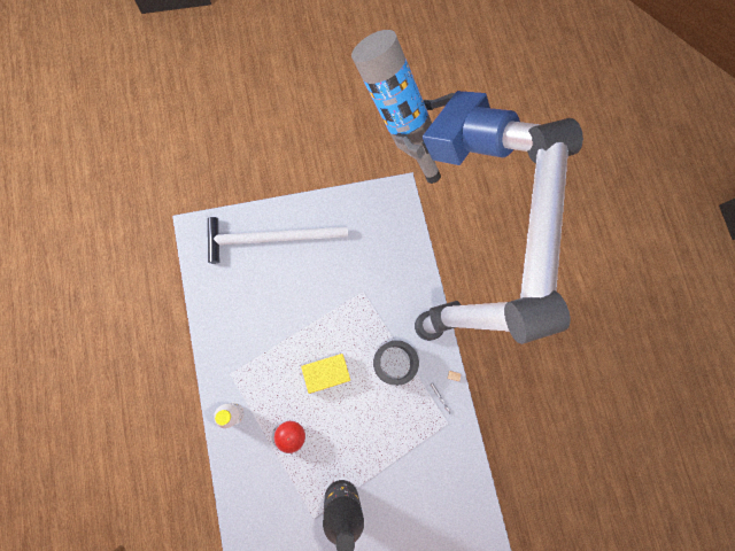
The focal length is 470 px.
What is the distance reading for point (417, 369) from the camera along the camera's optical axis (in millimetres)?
1064

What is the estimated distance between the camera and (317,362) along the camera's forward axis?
1.061 meters

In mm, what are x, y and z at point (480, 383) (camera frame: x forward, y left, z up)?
(1987, -479, -459)

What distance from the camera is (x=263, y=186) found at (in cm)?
210.1

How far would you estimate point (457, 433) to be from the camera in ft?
3.573

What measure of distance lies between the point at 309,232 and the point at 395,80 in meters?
0.482

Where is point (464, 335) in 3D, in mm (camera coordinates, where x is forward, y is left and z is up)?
(2026, -419, -260)

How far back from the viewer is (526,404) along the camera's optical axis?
1983mm

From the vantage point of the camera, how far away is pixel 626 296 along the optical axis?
2119mm

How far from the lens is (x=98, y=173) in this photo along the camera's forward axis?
2056 millimetres

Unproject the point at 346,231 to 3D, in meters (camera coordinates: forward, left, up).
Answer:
(1.146, 0.052, 0.108)

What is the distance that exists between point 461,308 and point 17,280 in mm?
1955

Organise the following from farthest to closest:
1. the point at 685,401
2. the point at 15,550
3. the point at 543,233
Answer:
the point at 685,401 → the point at 15,550 → the point at 543,233

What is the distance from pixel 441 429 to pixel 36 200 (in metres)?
1.961

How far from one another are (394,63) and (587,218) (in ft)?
5.780

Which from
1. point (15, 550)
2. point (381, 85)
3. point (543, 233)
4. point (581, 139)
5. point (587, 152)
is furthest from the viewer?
point (587, 152)

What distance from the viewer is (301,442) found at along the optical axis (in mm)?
1010

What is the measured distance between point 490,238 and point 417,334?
1142 mm

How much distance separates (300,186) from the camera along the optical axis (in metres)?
2.114

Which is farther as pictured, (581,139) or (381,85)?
(381,85)

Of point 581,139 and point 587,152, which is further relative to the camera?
point 587,152

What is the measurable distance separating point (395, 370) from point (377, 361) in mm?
71

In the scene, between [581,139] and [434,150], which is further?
[434,150]
